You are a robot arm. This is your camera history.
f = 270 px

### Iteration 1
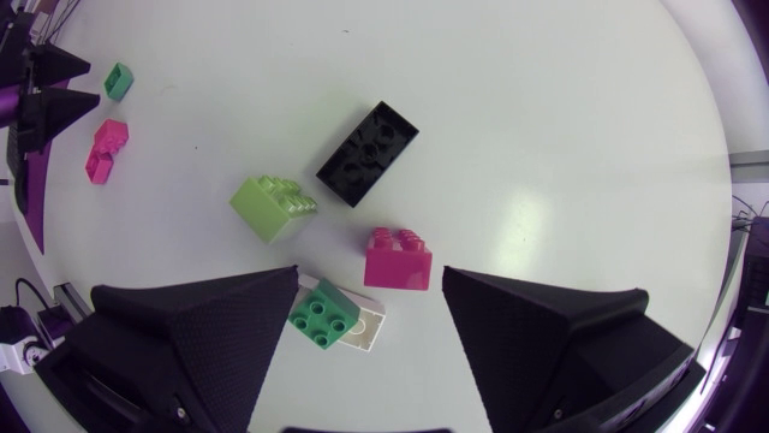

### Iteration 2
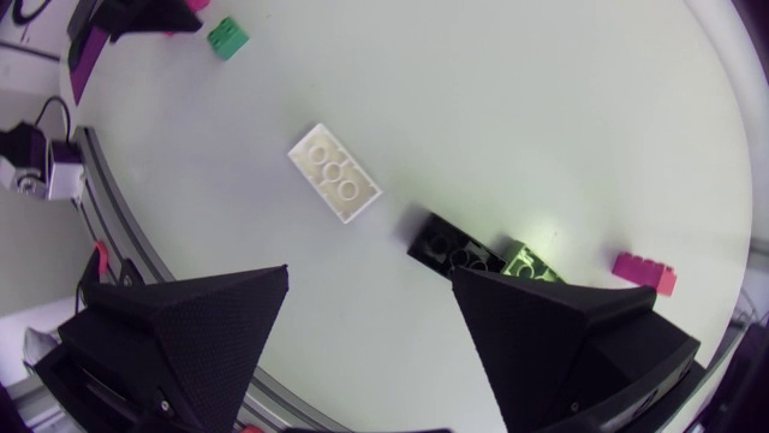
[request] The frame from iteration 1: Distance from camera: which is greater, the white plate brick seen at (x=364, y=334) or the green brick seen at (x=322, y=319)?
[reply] the white plate brick
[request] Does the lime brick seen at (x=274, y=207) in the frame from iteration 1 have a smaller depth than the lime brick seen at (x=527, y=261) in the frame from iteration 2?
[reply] yes
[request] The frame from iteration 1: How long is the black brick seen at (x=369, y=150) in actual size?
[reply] 6 cm
